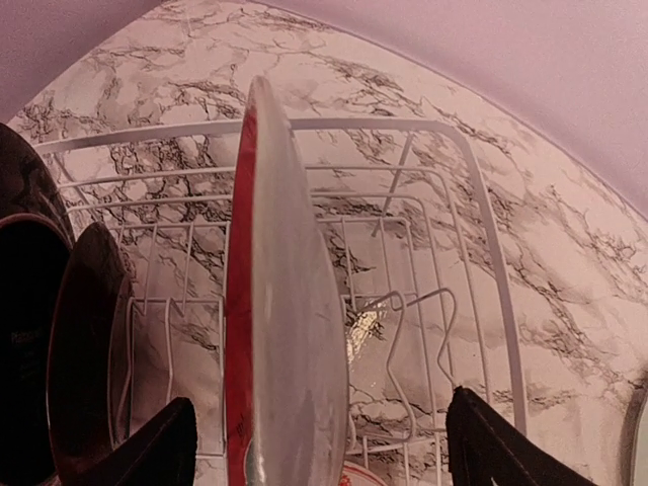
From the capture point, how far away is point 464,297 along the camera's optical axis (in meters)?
0.271

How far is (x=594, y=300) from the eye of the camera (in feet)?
0.898

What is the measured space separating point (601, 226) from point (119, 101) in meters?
0.588

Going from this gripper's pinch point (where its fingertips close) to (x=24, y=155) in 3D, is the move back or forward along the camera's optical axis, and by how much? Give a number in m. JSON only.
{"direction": "forward", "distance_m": 0.040}

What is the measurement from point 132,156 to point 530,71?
17.94 inches

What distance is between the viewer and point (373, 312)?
0.263 metres

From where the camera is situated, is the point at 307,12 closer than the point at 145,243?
No

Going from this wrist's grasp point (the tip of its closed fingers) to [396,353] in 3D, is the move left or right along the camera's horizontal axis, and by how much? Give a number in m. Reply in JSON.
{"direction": "right", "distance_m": 0.060}

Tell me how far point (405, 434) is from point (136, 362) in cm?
21.1

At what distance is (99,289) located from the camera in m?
0.136

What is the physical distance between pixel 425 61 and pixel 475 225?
24.6cm

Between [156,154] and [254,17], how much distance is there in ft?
0.890

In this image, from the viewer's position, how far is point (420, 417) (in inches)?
9.03

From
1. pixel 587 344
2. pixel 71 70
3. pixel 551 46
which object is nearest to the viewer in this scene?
pixel 587 344

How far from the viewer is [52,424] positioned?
8.6 centimetres

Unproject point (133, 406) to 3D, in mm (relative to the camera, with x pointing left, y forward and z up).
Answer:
(139, 220, -126)

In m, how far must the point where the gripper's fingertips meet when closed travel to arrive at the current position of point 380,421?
0.163

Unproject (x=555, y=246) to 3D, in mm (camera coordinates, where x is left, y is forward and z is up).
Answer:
(-243, 296, -6)

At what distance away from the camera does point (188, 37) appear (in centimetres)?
40.7

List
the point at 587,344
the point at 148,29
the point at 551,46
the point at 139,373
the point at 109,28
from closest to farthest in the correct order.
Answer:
1. the point at 139,373
2. the point at 587,344
3. the point at 551,46
4. the point at 148,29
5. the point at 109,28

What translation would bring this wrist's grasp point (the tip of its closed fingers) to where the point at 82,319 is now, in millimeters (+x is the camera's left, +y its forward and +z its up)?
(96, 24, 20)

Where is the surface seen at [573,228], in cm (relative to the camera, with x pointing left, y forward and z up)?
(-28.0, 30.7, 1.3)

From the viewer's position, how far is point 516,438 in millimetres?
60

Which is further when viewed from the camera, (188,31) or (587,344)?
(188,31)

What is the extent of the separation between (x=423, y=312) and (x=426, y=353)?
0.033 m

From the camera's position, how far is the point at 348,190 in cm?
30.8

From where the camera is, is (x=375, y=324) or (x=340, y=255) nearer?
(x=375, y=324)
